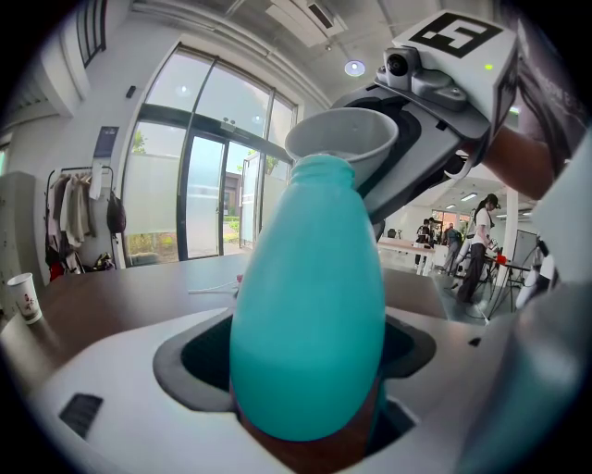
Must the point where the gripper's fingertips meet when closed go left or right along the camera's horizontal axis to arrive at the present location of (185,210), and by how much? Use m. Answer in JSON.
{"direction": "left", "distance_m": 1.825}

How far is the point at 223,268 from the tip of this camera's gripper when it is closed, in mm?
438

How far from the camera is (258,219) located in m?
2.917

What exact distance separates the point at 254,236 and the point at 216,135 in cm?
213.3

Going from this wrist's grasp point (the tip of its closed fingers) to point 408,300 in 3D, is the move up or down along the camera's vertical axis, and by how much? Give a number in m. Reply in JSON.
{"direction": "down", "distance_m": 0.115}

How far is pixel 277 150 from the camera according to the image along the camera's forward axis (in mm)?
2943

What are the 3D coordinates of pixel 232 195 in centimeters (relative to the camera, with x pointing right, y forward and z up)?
(-135.5, 264.6, 87.2)

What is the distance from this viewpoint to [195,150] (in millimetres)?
1790

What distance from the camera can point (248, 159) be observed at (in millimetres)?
2816

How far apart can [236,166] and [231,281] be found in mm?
2908

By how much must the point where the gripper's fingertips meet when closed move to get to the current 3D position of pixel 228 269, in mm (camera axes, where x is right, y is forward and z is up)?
(-248, 329, -55)

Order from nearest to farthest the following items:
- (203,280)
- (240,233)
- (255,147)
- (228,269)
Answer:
(203,280)
(228,269)
(255,147)
(240,233)

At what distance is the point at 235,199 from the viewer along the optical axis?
273.4cm

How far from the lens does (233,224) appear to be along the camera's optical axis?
2817mm

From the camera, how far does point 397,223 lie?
572.2 cm

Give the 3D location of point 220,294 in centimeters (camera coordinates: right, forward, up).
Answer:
(-18.2, 28.8, -13.2)

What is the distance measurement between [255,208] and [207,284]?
9.060ft

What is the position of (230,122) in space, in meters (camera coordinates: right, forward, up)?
(-1.288, 2.045, 2.197)

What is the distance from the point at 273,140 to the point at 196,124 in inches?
67.27

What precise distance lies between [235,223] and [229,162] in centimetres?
126.5

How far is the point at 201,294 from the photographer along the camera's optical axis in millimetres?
274

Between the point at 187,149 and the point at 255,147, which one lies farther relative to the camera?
the point at 255,147

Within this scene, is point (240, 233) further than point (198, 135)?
Yes

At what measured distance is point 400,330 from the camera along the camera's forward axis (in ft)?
0.258

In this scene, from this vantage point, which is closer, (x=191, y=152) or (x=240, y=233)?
(x=191, y=152)

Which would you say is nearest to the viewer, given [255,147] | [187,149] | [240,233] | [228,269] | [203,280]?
[203,280]

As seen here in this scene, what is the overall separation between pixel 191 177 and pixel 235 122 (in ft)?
4.527
